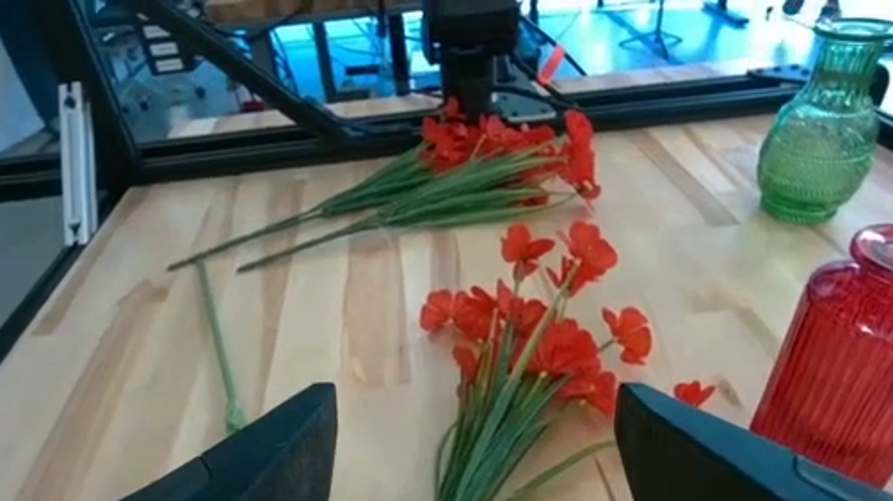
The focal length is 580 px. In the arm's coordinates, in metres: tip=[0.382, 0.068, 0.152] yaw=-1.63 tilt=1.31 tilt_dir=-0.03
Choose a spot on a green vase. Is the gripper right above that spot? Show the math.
Green vase: pixel (817, 151)
Spot straight below the gripper: below the picture
Gap right in the picture ≈ 0.246 m
Gap up in the picture ≈ 0.314 m
Picture right, in the arm's axes = (cos(yaw), sin(yaw)) = (cos(-1.63), sin(-1.63)) = (-0.059, -0.998)
Picture up, in the arm's axes = (-sin(yaw), cos(yaw)) = (0.998, -0.059)
Move = gap right × picture right + gap up × picture up = 0.246 × (-0.059, -0.998) + 0.314 × (0.998, -0.059) = (0.299, -0.264) m
Target = tip + move = (0.382, 0.068) + (0.299, -0.264) = (0.681, -0.196) m
Length of the move = √(0.299² + (-0.264)²) = 0.399 m
Lined up (within 0.02 m)? 0.399 ≥ 0.02, so no
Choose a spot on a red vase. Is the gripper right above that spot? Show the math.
Red vase: pixel (888, 326)
Spot straight below the gripper: below the picture
Gap right in the picture ≈ 0.131 m
Gap up in the picture ≈ 0.070 m
Picture right, in the arm's axes = (cos(yaw), sin(yaw)) = (cos(-1.63), sin(-1.63)) = (-0.059, -0.998)
Picture up, in the arm's axes = (-sin(yaw), cos(yaw)) = (0.998, -0.059)
Move = gap right × picture right + gap up × picture up = 0.131 × (-0.059, -0.998) + 0.070 × (0.998, -0.059) = (0.062, -0.135) m
Target = tip + move = (0.382, 0.068) + (0.062, -0.135) = (0.444, -0.067) m
Length of the move = √(0.062² + (-0.135)²) = 0.149 m
Lined up (within 0.02 m)? 0.149 ≥ 0.02, so no
